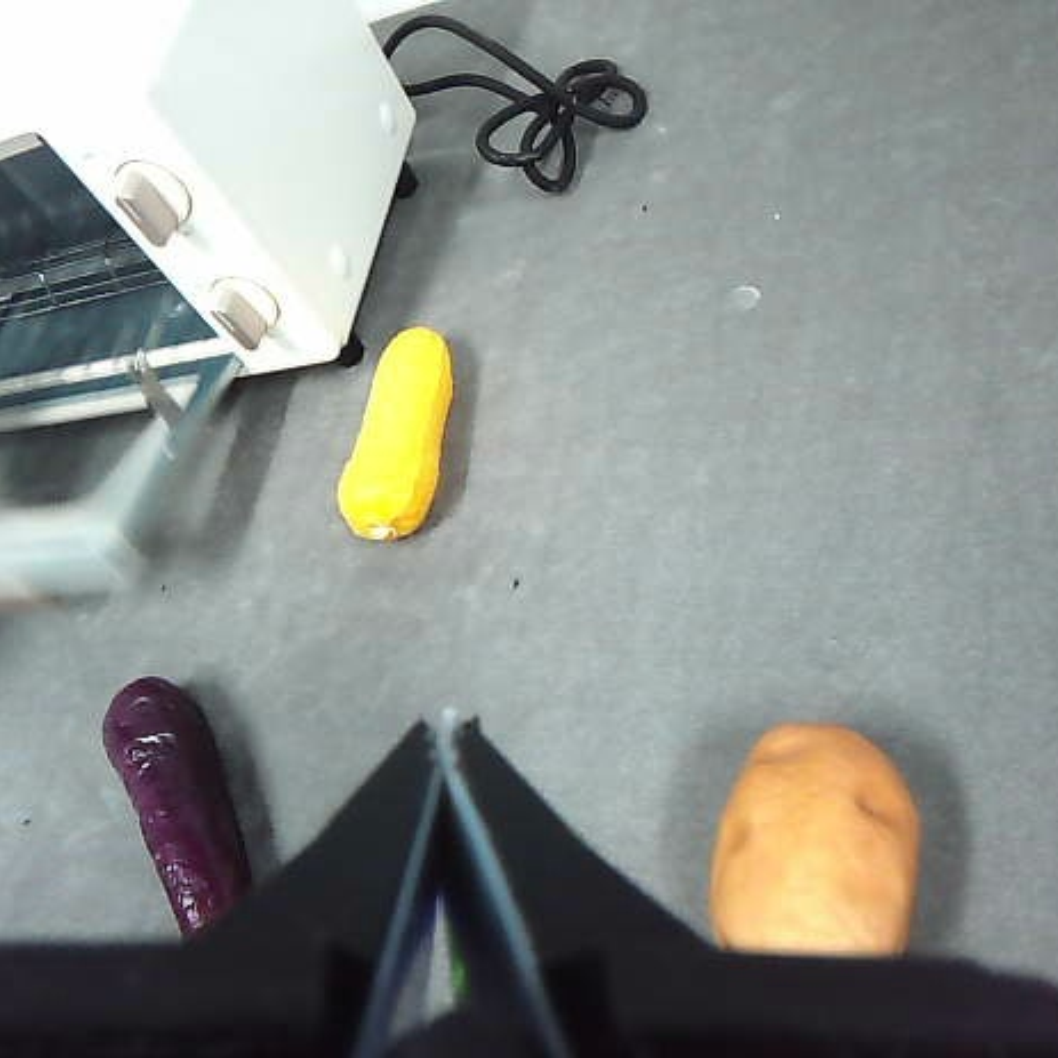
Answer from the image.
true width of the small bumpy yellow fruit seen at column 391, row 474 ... 0.04 m
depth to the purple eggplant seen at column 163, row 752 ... 0.46 m
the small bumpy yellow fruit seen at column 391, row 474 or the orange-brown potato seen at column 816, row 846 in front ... the orange-brown potato
